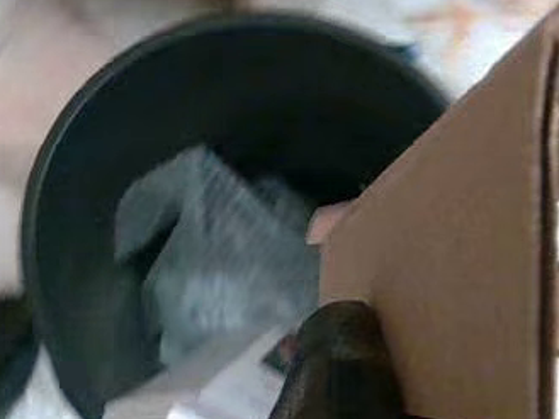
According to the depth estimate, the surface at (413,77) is 44.2 centimetres from the camera.
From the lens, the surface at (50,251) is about 43.7 centimetres away.
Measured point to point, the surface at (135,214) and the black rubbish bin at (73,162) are 12.7 centimetres apart.
